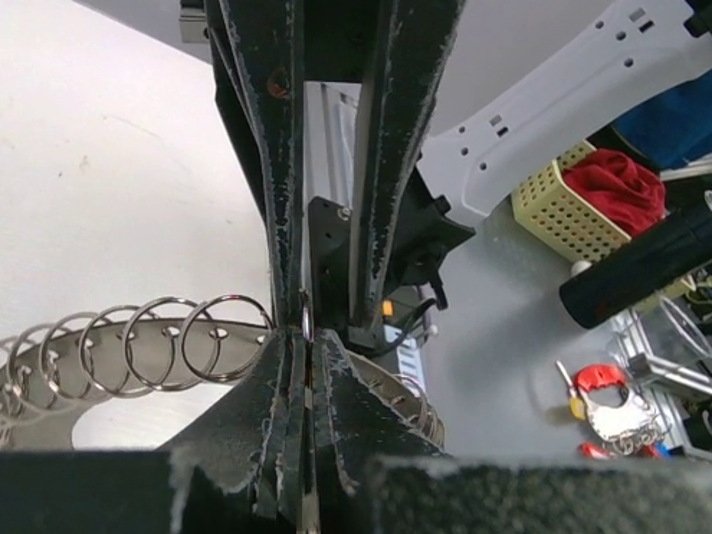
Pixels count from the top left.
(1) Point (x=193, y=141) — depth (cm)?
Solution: About 56.3 cm
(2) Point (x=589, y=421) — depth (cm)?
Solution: About 69.3 cm
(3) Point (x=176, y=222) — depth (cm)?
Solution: About 49.7 cm
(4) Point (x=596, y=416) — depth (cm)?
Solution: About 70.4 cm
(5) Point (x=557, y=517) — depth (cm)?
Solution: About 3.2 cm
